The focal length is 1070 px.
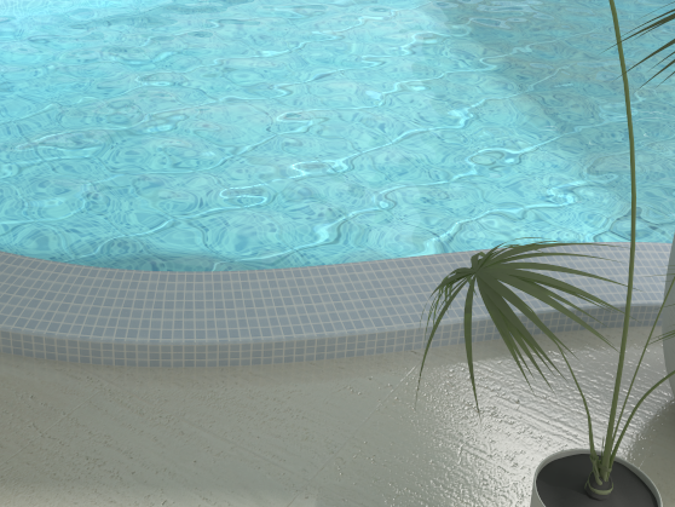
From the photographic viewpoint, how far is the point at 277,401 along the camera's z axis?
9.12 ft

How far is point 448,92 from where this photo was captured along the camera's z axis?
5.26 meters

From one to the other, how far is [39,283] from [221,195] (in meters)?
1.30

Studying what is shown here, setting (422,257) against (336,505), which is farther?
(422,257)

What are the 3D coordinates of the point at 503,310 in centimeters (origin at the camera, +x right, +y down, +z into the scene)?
(29, 10, 191)

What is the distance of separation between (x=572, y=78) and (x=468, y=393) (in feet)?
10.1

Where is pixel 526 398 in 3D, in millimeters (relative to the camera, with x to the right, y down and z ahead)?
(500, 384, 2863)

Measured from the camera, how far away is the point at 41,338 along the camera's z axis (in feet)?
9.25

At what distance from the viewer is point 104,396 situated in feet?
9.01

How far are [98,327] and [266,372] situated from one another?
47 cm

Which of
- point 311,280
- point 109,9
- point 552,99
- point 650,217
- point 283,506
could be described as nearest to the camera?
point 283,506

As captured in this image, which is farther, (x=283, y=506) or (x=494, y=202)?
(x=494, y=202)

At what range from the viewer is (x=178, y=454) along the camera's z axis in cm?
258

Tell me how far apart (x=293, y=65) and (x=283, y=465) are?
3.19m

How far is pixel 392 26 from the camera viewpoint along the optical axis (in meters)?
6.03

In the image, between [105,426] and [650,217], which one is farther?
[650,217]

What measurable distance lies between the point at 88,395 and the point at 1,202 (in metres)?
1.55

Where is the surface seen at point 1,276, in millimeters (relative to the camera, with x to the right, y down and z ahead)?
(-955, 65, 3031)

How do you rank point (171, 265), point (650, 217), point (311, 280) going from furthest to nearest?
point (650, 217) → point (171, 265) → point (311, 280)

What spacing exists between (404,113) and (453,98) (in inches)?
12.6

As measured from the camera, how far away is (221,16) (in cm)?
598

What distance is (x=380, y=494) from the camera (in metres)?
2.52

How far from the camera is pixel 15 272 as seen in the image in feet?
10.0
